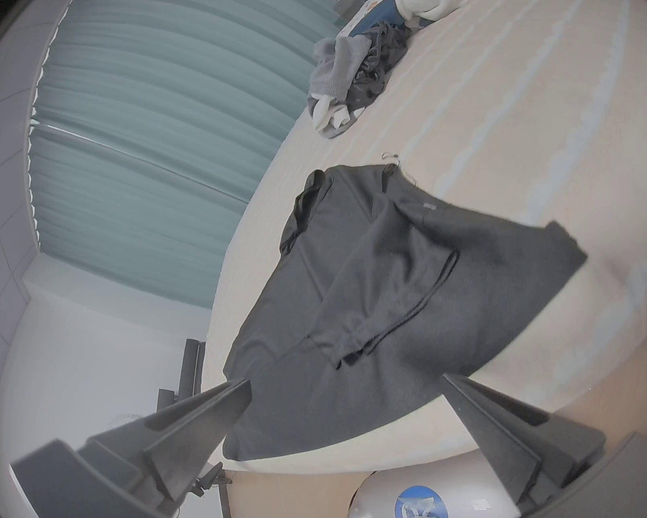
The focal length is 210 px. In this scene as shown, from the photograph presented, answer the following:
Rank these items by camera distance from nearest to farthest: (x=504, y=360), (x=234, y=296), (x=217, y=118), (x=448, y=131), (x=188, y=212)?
(x=504, y=360) → (x=448, y=131) → (x=234, y=296) → (x=217, y=118) → (x=188, y=212)

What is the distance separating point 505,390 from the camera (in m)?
0.073

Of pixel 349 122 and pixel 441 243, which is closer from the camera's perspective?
pixel 441 243

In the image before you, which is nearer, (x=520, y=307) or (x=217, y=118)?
(x=520, y=307)

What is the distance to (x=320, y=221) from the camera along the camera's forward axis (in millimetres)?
314

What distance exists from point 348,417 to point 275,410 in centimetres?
15.2

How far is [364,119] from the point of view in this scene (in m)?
0.333

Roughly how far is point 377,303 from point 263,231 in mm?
558

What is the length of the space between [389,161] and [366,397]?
0.248m

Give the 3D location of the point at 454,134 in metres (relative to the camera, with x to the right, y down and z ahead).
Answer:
(0.121, -0.121, 0.159)

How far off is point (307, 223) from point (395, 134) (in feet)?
0.629

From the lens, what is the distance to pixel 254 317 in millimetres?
435

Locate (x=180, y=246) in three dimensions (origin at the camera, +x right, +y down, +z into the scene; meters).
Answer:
(-1.422, -0.147, 1.854)

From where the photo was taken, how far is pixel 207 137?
4.415 feet

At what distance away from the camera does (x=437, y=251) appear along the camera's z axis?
13.2cm

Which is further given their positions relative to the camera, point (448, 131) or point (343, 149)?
point (343, 149)

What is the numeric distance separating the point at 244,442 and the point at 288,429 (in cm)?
21.1

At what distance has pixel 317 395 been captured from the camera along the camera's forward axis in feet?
0.617

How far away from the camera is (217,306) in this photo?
113.1 centimetres

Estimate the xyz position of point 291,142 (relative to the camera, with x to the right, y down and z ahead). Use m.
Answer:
(-0.151, -0.534, 0.893)

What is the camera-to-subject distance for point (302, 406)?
0.661 feet

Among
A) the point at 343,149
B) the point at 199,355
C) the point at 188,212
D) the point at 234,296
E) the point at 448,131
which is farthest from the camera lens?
the point at 199,355

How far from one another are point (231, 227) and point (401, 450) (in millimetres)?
2044
